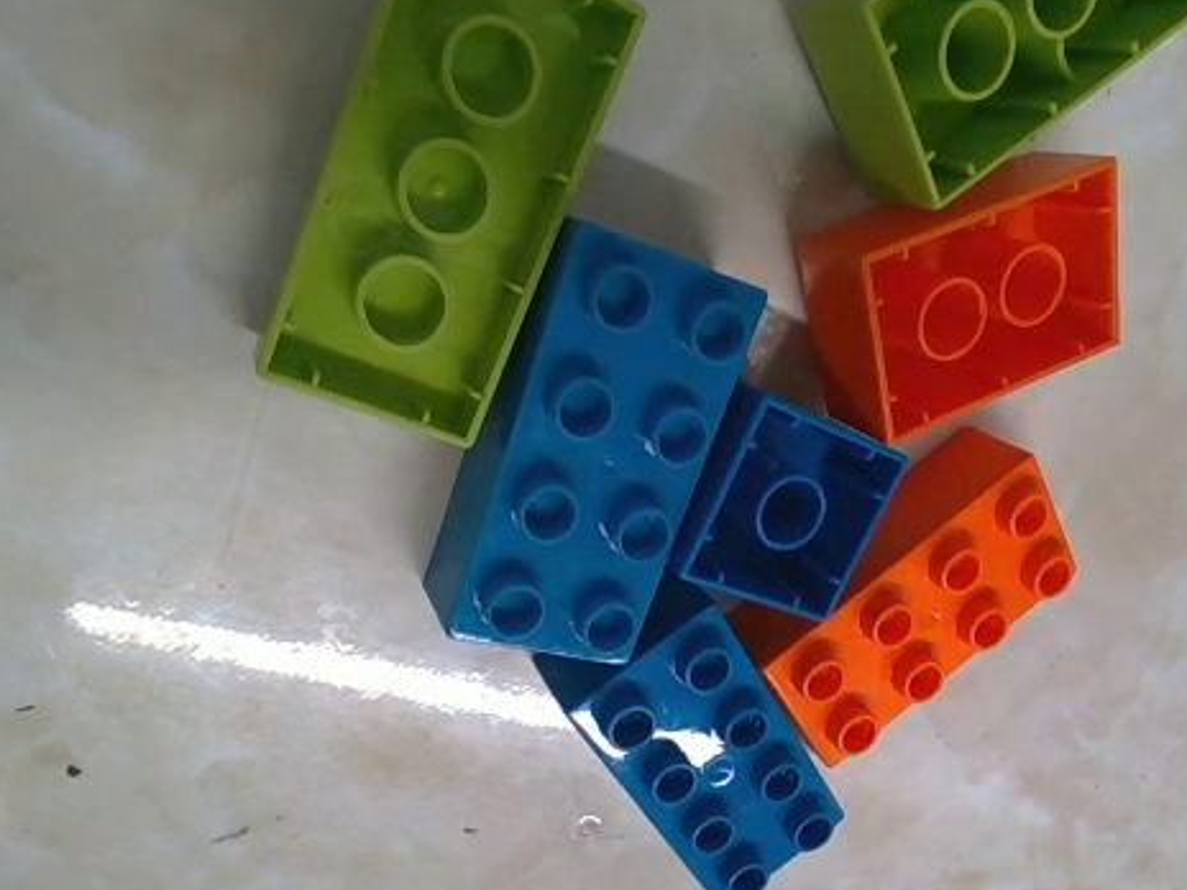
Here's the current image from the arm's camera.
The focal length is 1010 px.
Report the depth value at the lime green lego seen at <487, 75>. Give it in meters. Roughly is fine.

0.13 m

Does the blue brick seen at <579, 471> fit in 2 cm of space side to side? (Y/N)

N

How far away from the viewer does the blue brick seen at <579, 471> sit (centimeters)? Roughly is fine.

15 cm

